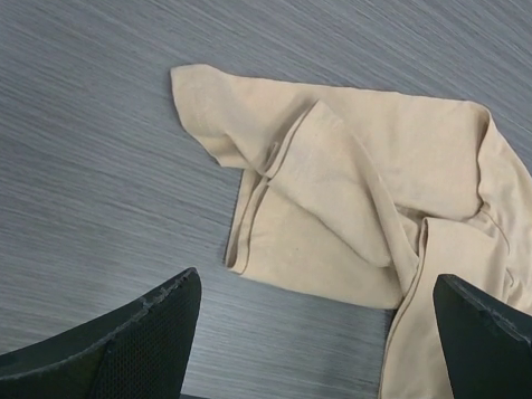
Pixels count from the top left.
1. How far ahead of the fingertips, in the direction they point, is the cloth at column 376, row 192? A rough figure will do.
18 cm more.
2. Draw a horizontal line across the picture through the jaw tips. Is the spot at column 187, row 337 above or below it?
In the picture, the spot at column 187, row 337 is below the jaw tips.
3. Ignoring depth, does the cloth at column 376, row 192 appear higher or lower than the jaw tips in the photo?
In the photo, the cloth at column 376, row 192 appears higher than the jaw tips.
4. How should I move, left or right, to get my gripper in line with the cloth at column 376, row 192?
Right, I think.
